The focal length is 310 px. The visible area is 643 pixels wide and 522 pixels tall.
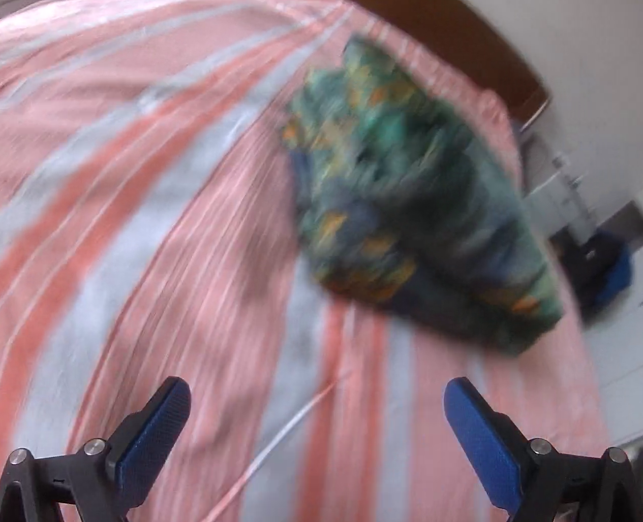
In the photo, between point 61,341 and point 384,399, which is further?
point 384,399

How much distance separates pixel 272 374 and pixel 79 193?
16.6cm

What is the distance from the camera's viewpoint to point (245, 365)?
15.9 centimetres

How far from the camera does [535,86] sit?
1.408 metres

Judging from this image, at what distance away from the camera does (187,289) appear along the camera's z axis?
16.6 centimetres

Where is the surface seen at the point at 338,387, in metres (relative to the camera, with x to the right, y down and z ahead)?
(0.011, 0.076, 0.179)

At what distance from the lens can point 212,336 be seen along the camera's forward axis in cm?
15.9

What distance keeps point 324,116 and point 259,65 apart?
9.39 inches

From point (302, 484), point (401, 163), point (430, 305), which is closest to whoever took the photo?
point (302, 484)

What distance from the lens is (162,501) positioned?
0.320 ft

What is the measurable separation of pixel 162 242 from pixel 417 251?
16.1 centimetres

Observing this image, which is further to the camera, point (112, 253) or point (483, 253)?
point (483, 253)

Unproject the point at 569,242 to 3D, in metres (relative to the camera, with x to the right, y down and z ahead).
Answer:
(1.774, -0.183, 1.755)

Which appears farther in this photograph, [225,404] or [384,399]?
[384,399]

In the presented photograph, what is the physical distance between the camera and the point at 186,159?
0.218 metres

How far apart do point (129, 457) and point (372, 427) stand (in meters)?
0.153

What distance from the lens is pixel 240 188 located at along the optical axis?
0.230 meters

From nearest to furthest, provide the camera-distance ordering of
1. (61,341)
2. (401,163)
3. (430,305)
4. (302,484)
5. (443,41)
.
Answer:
1. (61,341)
2. (302,484)
3. (401,163)
4. (430,305)
5. (443,41)

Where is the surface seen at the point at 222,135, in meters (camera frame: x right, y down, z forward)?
(-0.085, -0.112, 0.254)

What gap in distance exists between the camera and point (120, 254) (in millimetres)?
153

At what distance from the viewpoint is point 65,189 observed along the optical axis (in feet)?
0.483

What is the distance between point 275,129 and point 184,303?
21.2 cm

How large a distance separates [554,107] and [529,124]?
0.287 meters
